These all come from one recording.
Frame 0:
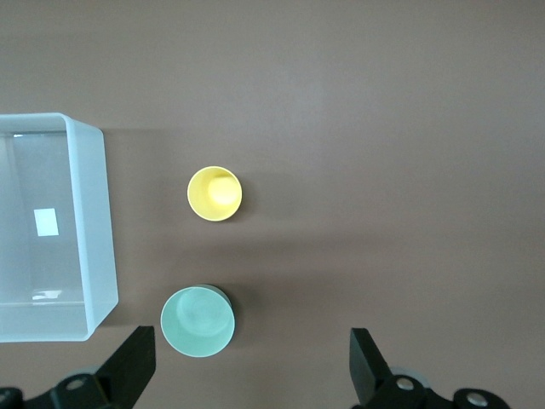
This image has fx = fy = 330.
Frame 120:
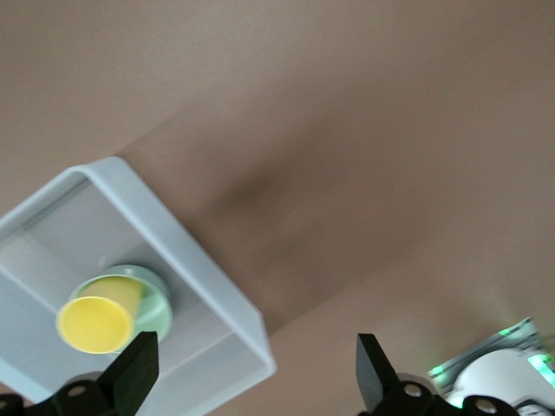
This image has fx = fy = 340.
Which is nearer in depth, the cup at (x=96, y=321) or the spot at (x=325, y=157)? The cup at (x=96, y=321)
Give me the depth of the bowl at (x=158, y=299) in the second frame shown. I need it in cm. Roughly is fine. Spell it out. Forty-three centimetres
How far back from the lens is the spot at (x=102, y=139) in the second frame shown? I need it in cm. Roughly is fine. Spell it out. Thirty-nine centimetres
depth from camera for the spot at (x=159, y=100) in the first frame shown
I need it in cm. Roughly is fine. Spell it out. Fifty-three centimetres
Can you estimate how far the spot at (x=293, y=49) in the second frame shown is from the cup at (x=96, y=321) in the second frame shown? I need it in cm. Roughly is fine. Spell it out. Thirty-seven centimetres
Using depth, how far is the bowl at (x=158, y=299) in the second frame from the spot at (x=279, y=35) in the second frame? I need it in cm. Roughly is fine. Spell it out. Thirty-five centimetres
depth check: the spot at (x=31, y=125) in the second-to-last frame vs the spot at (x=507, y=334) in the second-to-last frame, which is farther The spot at (x=507, y=334) in the second-to-last frame
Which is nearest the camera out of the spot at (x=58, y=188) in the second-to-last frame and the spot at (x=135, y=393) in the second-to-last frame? The spot at (x=135, y=393) in the second-to-last frame
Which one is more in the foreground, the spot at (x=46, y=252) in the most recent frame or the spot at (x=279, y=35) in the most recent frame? The spot at (x=279, y=35) in the most recent frame
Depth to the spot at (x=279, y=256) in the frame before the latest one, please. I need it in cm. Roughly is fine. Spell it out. Fifty-seven centimetres
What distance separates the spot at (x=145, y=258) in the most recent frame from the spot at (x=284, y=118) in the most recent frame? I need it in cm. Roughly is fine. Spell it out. Twenty-six centimetres
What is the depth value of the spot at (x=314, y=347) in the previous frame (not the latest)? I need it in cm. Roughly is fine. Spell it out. Fifty-nine centimetres
